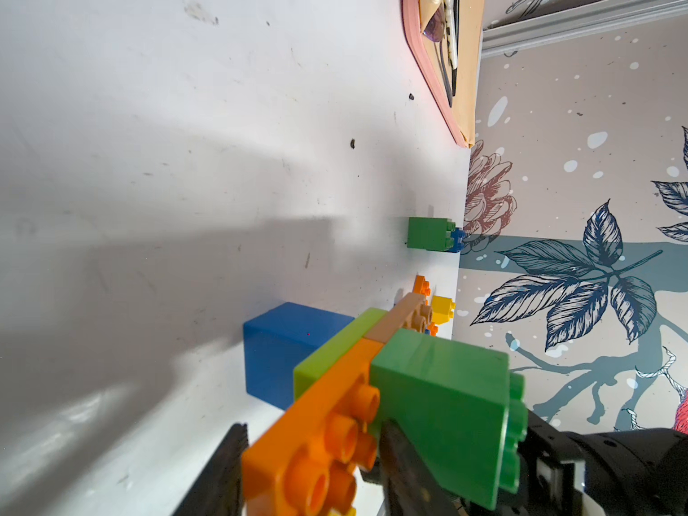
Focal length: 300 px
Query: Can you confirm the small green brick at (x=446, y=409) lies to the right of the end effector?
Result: yes
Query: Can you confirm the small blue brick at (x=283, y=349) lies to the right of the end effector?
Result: no
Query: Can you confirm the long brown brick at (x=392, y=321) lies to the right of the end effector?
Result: yes
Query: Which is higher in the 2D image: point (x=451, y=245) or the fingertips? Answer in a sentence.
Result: Point (x=451, y=245) is higher in the 2D image.
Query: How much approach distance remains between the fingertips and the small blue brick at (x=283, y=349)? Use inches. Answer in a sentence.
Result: In the pointing direction, the distance still to close between the jaws and the small blue brick at (x=283, y=349) is 1.3 inches.
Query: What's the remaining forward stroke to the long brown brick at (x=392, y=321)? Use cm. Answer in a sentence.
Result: The axial distance from the jaws to the long brown brick at (x=392, y=321) is 4.3 centimetres.
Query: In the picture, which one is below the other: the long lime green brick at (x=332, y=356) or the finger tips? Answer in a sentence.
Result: The finger tips appear below the long lime green brick at (x=332, y=356) in the picture.
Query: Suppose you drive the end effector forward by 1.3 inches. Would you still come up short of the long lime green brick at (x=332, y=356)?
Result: no
